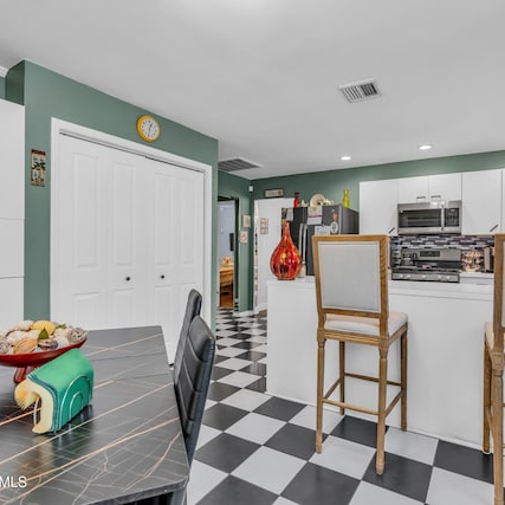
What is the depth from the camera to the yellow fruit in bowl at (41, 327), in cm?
111.9
